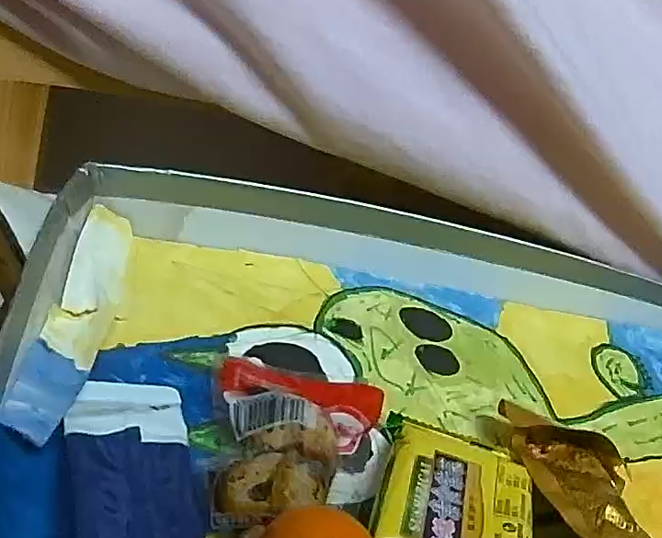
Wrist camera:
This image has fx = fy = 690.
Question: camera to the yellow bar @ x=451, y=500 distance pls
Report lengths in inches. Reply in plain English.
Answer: By my estimate, the yellow bar @ x=451, y=500 is 7.7 in from the camera.

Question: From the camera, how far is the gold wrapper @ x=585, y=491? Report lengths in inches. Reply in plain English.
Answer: The distance between the lens and the gold wrapper @ x=585, y=491 is 8.4 in.

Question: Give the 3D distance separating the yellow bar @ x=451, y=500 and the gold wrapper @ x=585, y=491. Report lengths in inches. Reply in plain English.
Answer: Going straight from the yellow bar @ x=451, y=500 to the gold wrapper @ x=585, y=491 covers 2.1 in.

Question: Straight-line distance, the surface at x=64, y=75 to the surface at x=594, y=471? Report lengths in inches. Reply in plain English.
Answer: From the surface at x=64, y=75 to the surface at x=594, y=471 it is 10.6 in.

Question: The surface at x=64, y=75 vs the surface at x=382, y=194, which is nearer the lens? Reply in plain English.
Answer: Between the surface at x=64, y=75 and the surface at x=382, y=194, the one more in the foreground is the surface at x=64, y=75.

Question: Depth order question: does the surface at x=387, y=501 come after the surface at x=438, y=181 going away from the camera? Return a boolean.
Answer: false

